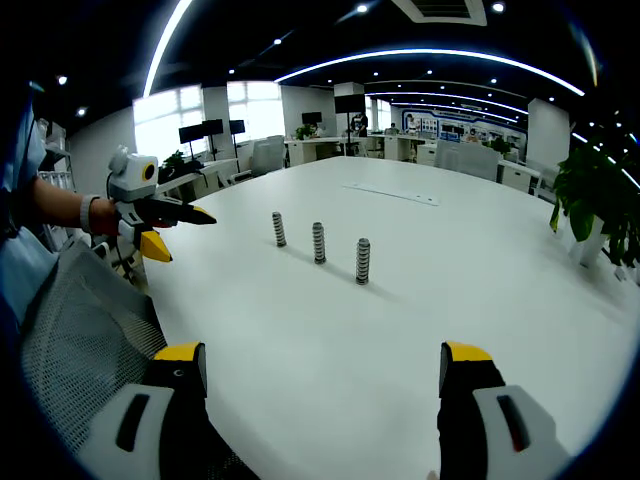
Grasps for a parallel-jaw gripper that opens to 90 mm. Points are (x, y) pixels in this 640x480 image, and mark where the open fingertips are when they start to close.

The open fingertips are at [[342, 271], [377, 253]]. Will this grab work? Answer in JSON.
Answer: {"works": true}

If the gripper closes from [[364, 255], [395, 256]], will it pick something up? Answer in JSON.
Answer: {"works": false, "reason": "slips"}

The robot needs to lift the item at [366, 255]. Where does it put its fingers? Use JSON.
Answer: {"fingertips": [[354, 256], [372, 269]]}

